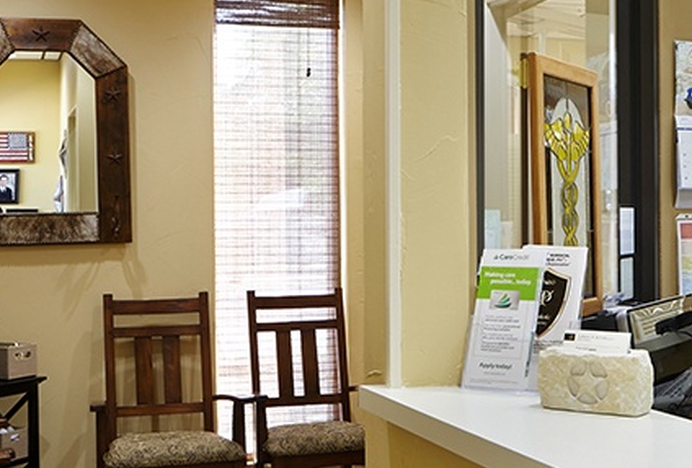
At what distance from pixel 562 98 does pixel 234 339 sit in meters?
2.75

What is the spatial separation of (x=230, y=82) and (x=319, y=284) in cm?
104

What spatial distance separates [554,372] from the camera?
1950 millimetres

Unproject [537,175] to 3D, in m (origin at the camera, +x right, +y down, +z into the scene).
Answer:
(0.49, -0.15, 2.85)

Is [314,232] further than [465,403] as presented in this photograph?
Yes

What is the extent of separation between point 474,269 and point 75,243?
3122mm

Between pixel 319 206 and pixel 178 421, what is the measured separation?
1195 millimetres

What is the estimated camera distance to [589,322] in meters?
2.46

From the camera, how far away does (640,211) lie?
129 inches

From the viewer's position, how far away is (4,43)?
4.99 meters

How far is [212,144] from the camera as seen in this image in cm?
528

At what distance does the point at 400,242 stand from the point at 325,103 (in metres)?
3.27

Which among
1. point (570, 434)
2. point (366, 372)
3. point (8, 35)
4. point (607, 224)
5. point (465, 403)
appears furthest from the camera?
point (8, 35)

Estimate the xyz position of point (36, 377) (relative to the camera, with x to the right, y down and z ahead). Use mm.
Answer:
(-1262, 587, 4715)

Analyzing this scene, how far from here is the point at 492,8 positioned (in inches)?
104

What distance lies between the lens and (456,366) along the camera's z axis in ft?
7.47

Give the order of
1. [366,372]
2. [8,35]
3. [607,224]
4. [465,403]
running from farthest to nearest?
[8,35] > [607,224] > [366,372] > [465,403]

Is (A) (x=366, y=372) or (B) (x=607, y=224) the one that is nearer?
(A) (x=366, y=372)

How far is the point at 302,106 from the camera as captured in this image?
5.43 m

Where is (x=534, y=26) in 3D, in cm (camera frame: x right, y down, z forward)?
(49, -54, 292)

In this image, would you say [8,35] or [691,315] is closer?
[691,315]

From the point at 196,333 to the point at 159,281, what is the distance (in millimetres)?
313

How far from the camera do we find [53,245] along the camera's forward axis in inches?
199
